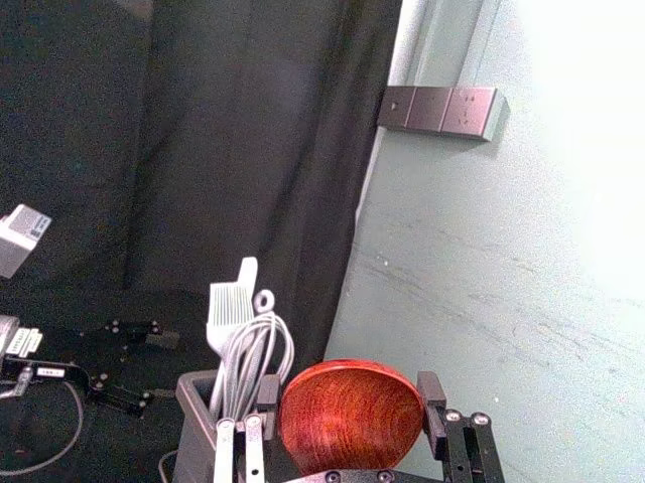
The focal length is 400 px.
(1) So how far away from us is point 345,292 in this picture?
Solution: 98.9cm
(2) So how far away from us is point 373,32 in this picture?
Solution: 85.6cm
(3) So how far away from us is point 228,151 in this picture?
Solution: 82.3cm
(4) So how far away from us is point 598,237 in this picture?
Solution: 59.2cm
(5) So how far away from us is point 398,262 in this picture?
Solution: 86.9cm
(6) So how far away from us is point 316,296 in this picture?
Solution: 96.9cm
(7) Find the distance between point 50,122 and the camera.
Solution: 64.5cm
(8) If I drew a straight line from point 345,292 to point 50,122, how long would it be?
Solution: 68.9cm
